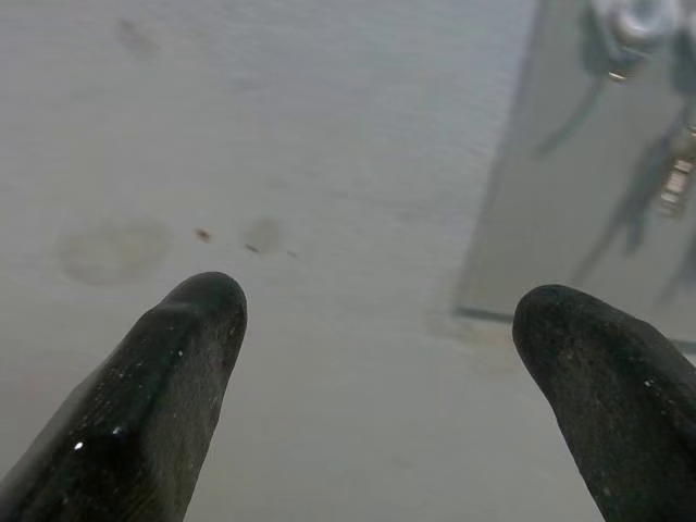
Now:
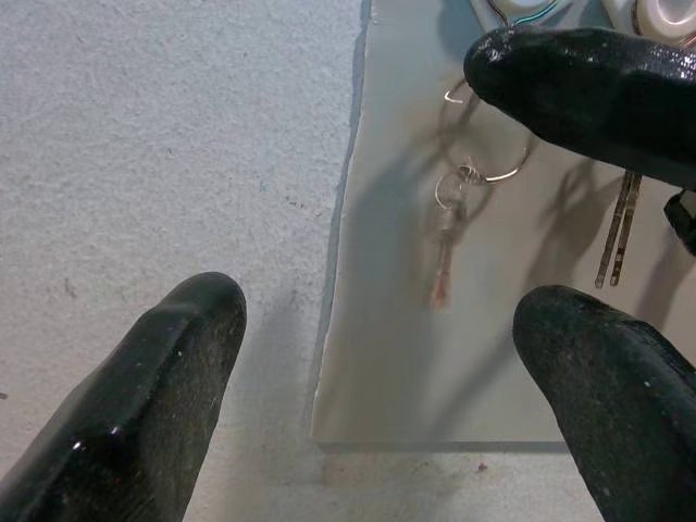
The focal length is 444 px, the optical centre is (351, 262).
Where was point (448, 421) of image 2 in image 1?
hidden
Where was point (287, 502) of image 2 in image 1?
[435, 347]
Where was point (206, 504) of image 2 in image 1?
[385, 340]
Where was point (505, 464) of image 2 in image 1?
hidden
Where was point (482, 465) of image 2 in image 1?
hidden
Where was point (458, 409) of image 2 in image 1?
hidden
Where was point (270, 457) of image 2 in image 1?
[429, 313]
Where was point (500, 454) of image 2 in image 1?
hidden
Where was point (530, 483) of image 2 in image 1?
hidden
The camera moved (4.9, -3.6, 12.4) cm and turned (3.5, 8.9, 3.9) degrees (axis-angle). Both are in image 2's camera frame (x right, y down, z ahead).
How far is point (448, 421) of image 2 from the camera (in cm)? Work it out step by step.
Match in image 1: hidden, so can't triangulate
Depth by eye ≈ 21.7 cm
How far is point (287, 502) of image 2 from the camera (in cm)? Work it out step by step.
Match in image 1: (435, 347)
Lens distortion: small
With the camera's turn undone = (435, 347) rotated by (-3.5, -8.9, -3.9) degrees = (372, 370)
Shift in y = 370 - 502 = -132 px
Pixels from centre = 370 - 262 = 108 px
Depth = (focal length · move down - pixels from centre · move ahead) / shift = (444 · (-3.6) - 108 · 12.4) / (-132) = (-1598.4 - 1339.2) / (-132) = -2937.6 / (-132) = 22.3 cm
